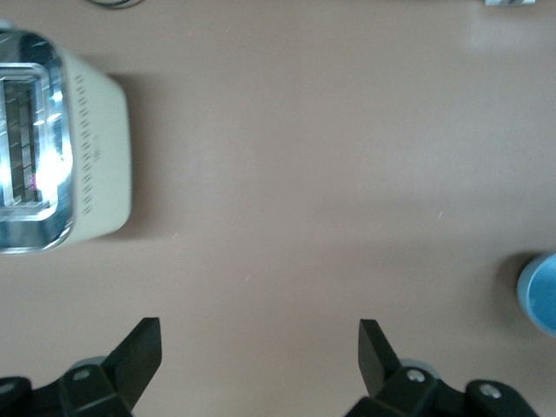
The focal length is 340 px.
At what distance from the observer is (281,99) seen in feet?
1.776

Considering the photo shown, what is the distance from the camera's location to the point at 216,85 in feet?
1.766

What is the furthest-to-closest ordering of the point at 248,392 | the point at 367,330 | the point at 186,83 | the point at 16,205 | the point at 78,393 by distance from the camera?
the point at 248,392 > the point at 186,83 > the point at 16,205 > the point at 367,330 > the point at 78,393

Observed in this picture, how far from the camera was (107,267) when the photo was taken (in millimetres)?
557

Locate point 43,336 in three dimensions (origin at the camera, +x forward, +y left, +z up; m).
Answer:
(0.564, 0.402, -0.210)

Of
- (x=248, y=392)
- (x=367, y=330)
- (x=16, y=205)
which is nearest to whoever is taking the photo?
(x=367, y=330)

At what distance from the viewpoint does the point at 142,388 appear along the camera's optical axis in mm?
133

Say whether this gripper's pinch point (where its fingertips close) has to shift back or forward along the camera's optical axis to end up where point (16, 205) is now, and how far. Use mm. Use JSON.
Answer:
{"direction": "forward", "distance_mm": 224}

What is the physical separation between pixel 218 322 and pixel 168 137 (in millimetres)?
317

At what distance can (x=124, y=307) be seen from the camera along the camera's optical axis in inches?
22.13

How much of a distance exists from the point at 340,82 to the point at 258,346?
45.7 centimetres

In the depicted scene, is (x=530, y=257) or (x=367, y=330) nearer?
(x=367, y=330)

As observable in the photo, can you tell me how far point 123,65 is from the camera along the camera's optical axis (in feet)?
1.751

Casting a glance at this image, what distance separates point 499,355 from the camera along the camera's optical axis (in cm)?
57.8

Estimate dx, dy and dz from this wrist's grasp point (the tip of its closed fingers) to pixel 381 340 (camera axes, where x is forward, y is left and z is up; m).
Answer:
(-0.037, -0.049, 0.013)

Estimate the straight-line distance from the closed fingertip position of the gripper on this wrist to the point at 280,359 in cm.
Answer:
44.9

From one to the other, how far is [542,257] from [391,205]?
0.837 feet

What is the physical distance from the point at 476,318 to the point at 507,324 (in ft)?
0.185

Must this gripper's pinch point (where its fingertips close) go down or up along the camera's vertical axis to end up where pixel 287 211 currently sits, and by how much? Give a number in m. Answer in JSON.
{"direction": "up", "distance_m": 0.063}

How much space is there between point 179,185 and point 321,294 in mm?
295

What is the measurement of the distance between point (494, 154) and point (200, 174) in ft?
1.594

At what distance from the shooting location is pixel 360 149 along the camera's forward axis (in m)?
0.549

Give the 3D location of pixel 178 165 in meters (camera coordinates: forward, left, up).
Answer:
(0.547, 0.166, 0.076)

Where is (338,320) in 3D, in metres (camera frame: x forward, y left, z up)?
(0.568, -0.097, -0.182)

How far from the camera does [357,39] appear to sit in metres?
0.536

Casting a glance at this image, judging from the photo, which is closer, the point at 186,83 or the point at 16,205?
the point at 16,205

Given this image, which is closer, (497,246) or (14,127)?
(14,127)
